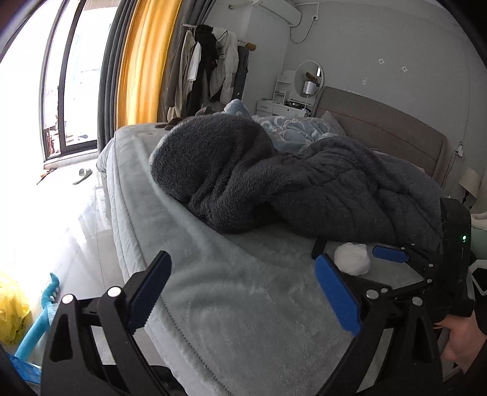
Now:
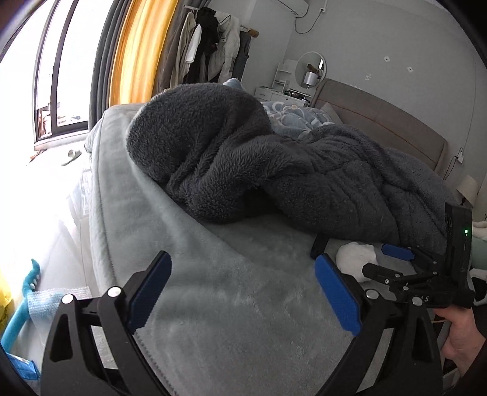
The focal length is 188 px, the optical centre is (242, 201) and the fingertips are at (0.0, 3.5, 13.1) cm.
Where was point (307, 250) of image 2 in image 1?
[308, 252]
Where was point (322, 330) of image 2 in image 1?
[321, 313]
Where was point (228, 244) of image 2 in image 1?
[243, 249]
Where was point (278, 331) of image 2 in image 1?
[285, 312]
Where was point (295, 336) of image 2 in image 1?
[298, 316]
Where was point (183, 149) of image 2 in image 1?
[202, 174]
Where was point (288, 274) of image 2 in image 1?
[292, 270]
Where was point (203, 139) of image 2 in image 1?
[218, 165]
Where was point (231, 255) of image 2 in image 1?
[246, 257]
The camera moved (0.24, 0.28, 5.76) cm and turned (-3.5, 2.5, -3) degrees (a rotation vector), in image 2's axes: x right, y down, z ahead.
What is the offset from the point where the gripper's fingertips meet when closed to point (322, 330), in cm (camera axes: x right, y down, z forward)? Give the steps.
Match in image 1: (321, 313)
Lens distortion: too large to triangulate
Depth by eye: about 14.2 cm
Right of the camera: about 8.1 cm
Down from the camera: about 12.9 cm
From the fingertips = (right, down, depth) - fingertips = (8.1, 12.9, 14.2) - (0.0, 3.5, 13.1) = (8.1, 9.4, 1.1) cm
Between the fingers? no
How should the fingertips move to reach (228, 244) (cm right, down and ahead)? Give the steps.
Match in image 1: (243, 249)
Lens distortion: small
With the camera's turn undone = (243, 249) rotated by (3.5, -2.5, 3) degrees = (233, 237)
Disparity in y = 237 - 244 = -7 px, too small to triangulate
Depth by eye: about 22.0 cm
Right of the camera = (x - centre x) * depth / focal length = (228 - 242) * 22.0 / 188 = -1.6 cm
Down from the camera = (y - centre y) * depth / focal length = (244 - 201) * 22.0 / 188 = 5.0 cm
From the fingertips = (right, down, depth) - fingertips = (-1.6, 5.0, 22.0) - (0.0, 3.5, 13.1) = (-1.6, 1.5, 8.9) cm
Between the fingers? no
